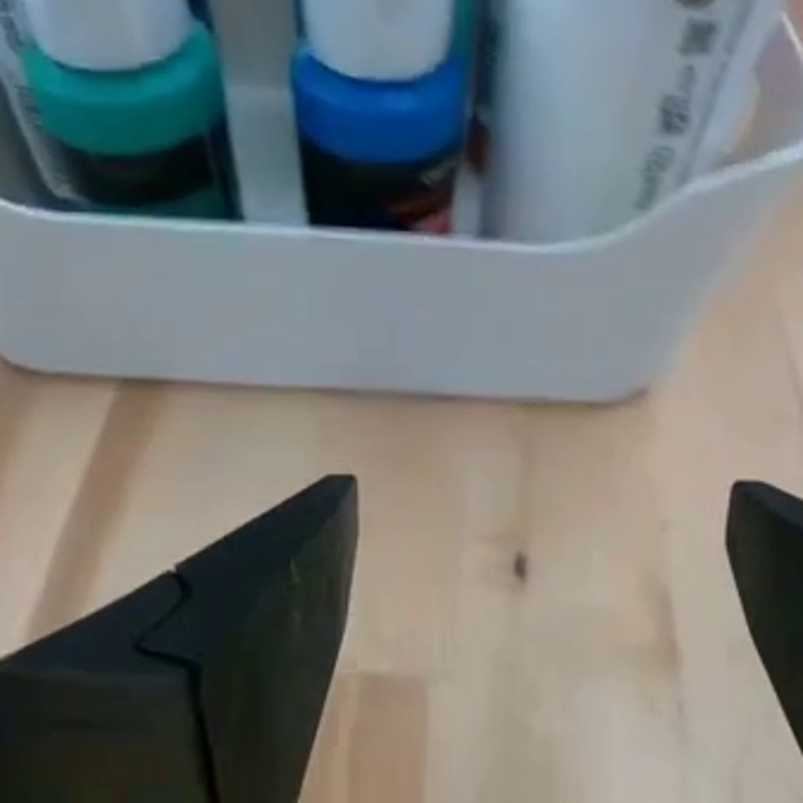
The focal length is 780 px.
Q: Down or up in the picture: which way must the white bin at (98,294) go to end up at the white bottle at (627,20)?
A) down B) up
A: B
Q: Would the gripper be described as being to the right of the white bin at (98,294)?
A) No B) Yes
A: B
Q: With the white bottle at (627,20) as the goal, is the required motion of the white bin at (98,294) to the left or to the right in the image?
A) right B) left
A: A
